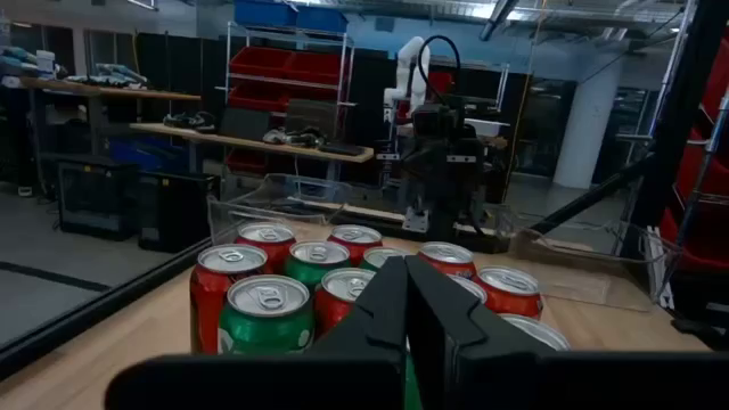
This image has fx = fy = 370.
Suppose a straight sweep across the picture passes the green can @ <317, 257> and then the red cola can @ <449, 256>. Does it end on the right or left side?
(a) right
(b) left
a
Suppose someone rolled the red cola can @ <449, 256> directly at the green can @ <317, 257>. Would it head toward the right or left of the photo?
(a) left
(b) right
a
